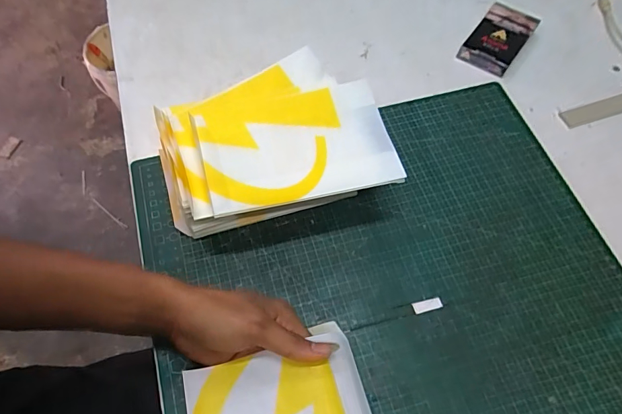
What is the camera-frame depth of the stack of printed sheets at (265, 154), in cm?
41.8
